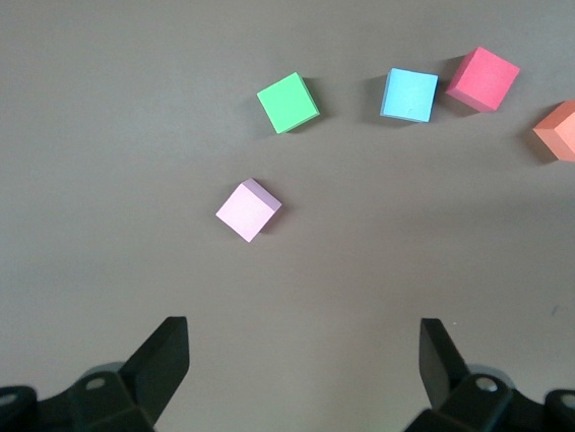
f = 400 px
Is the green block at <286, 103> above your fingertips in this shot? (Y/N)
Y
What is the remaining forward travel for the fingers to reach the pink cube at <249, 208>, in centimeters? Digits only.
38.6
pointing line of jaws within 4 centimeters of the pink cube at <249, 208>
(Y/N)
N
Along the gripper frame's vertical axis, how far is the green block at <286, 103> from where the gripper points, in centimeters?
up by 14.8
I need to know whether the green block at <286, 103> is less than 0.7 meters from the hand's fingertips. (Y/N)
Y
